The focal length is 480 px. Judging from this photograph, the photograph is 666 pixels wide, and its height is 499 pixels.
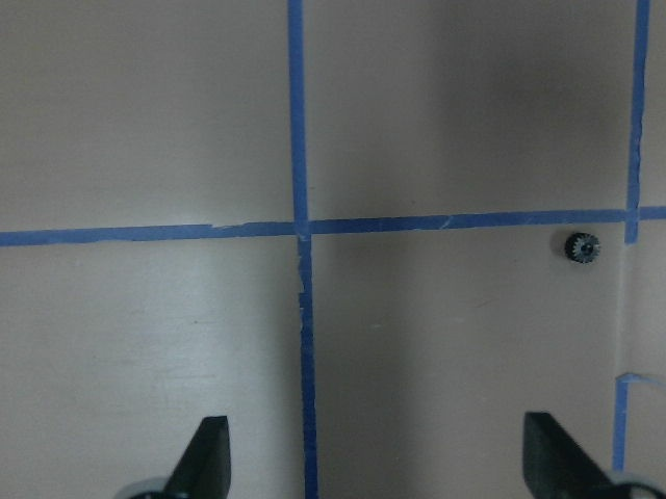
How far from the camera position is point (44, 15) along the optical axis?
31.5 cm

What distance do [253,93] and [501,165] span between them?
0.181 m

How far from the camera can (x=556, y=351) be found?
36.6 centimetres

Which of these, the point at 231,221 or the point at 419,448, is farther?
the point at 419,448

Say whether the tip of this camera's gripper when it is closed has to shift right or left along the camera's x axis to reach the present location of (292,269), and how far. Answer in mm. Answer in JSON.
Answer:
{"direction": "left", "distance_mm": 43}

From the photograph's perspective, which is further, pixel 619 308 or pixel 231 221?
pixel 619 308

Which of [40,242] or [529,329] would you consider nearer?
[40,242]

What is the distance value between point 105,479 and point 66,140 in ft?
0.811

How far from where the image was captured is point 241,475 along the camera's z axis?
1.193ft

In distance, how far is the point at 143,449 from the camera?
1.170ft

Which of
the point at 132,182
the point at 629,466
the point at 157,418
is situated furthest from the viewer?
the point at 629,466

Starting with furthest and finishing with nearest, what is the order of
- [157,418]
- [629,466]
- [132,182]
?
[629,466] > [157,418] > [132,182]

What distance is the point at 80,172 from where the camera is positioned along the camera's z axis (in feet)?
1.078

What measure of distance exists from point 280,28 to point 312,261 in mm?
160

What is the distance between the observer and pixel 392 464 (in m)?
0.370

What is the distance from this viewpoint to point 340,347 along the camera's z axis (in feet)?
1.167

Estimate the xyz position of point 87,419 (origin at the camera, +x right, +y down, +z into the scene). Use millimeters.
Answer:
(-181, 123, 351)

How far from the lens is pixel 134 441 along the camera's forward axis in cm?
35.5

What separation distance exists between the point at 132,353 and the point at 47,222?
0.108m

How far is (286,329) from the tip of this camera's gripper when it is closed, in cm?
19.7

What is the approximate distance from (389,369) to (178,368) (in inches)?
6.09

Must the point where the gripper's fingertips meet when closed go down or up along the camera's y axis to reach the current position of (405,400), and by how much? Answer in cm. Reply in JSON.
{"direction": "down", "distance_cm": 5.5}

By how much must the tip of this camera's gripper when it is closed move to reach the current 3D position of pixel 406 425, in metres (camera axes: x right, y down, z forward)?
(0.041, 0.075, 0.206)

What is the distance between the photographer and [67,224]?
33.3cm

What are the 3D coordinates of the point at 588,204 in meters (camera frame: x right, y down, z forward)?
(0.185, -0.035, 0.353)

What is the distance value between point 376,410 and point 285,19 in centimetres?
28.6

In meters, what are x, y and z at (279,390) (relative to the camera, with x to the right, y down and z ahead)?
(-0.042, 0.103, 0.357)
